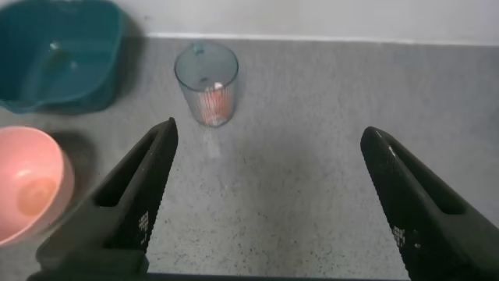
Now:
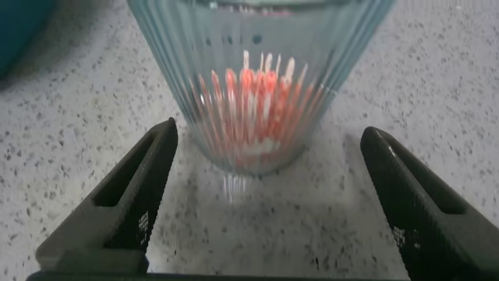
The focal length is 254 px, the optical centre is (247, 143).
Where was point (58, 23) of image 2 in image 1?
[123, 74]
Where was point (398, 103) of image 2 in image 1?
[268, 96]
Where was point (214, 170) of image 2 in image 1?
[200, 127]
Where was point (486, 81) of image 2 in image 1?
[305, 83]
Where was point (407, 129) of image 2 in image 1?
[270, 106]
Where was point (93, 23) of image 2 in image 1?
[138, 72]
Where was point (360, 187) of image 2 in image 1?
[251, 127]
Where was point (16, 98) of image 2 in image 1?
[119, 109]
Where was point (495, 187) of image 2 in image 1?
[297, 123]
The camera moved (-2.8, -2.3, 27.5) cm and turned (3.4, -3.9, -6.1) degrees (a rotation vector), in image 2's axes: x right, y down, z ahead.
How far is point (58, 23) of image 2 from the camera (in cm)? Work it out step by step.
Same point in image 1: (123, 74)
Lens distortion: small
Without the rotation = (123, 74) rotated by (-3.4, 3.9, 6.1) degrees = (152, 80)
Shift in x = 152 - 58 = 94 px
Pixels from centre = 152 - 247 = -95 px
Depth = (focal length * move right - pixels from centre * move ahead) / shift = (254 * (-2.8) - (-95) * 27.5) / 94 = (-711.2 - (-2612.5)) / 94 = 1901.3 / 94 = 20.2 cm
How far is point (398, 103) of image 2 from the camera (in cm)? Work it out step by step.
Same point in image 1: (268, 96)
Lens distortion: small
Without the rotation = (268, 96) rotated by (-3.4, 3.9, 6.1) degrees = (289, 114)
Shift in x = 289 - 398 = -109 px
Pixels from centre = 289 - 247 = 42 px
Depth = (focal length * move right - pixels from centre * move ahead) / shift = (254 * (-2.8) - 42 * 27.5) / (-109) = (-711.2 - 1155) / (-109) = -1866.2 / (-109) = 17.1 cm
